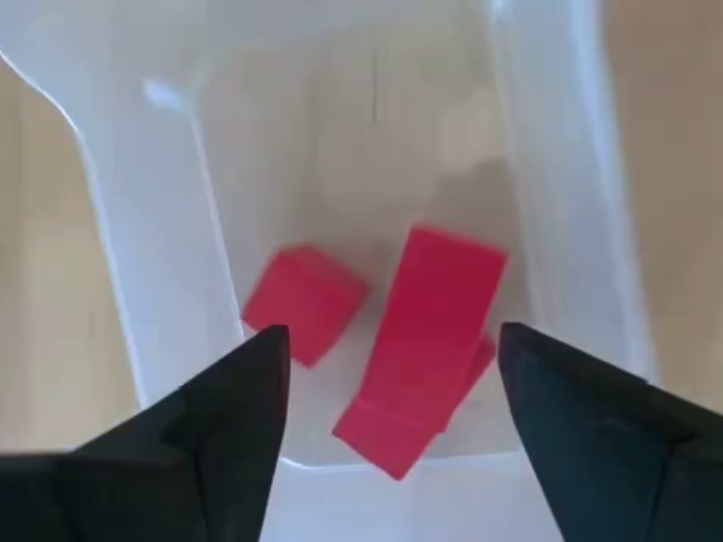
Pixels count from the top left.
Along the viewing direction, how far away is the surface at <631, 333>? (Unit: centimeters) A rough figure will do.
17

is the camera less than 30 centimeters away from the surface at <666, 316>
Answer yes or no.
Yes.

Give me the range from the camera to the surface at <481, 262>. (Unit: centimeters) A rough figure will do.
14

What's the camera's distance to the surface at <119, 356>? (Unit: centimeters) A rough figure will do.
22

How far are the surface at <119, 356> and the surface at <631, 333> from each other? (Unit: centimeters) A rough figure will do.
21

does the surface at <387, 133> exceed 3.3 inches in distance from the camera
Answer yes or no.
Yes.

